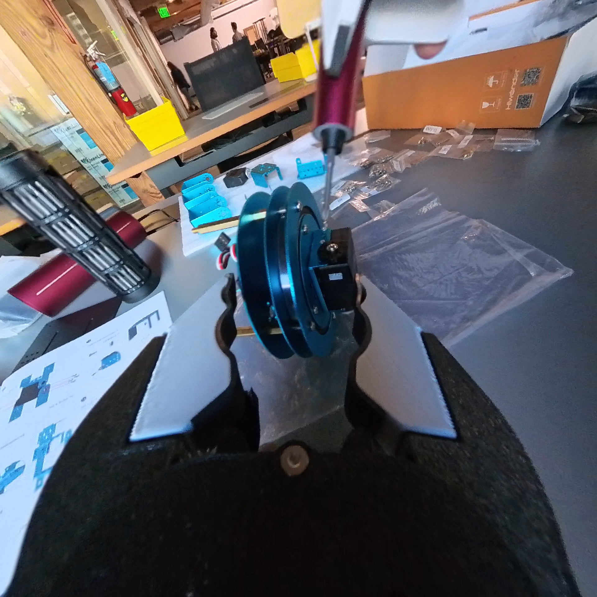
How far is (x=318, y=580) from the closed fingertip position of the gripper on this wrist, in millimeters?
128

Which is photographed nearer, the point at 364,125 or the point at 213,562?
the point at 213,562

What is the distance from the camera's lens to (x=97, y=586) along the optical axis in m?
0.04

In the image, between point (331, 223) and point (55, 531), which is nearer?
point (55, 531)

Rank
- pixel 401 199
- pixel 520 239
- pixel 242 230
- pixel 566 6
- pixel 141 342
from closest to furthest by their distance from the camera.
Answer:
pixel 242 230, pixel 520 239, pixel 141 342, pixel 401 199, pixel 566 6

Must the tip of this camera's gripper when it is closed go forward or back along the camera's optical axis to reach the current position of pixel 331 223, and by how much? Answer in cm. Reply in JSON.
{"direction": "forward", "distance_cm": 17.3}

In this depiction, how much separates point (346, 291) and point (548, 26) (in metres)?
0.58

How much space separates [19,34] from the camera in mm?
1548

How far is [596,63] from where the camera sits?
32.9cm

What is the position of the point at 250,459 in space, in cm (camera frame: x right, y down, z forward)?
(-1.0, 3.3, 5.2)

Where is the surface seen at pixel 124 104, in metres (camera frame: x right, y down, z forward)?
(-1.357, -1.513, 1.958)

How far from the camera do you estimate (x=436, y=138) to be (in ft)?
1.27

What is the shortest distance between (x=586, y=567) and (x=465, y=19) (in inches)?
33.52

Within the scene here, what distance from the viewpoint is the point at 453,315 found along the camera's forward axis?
19.1 centimetres

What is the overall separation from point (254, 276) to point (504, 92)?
16.91 inches

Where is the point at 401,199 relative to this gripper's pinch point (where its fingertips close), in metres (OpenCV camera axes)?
(0.129, -0.110, 0.160)

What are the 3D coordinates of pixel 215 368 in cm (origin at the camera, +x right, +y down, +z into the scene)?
(-2.5, 2.1, 7.7)

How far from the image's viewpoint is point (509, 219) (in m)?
0.24

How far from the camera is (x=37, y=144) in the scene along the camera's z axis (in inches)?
118.37

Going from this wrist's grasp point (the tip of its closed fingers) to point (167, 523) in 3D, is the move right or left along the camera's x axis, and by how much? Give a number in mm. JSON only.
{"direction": "left", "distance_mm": 23}

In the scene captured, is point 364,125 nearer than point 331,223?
No

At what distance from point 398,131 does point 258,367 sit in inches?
19.36

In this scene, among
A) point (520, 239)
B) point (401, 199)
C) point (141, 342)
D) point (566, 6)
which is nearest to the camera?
point (520, 239)

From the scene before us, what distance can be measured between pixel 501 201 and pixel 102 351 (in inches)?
18.22

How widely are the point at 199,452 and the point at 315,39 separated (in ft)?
5.16

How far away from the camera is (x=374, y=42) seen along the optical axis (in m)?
0.13

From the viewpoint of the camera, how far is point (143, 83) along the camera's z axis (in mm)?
4416
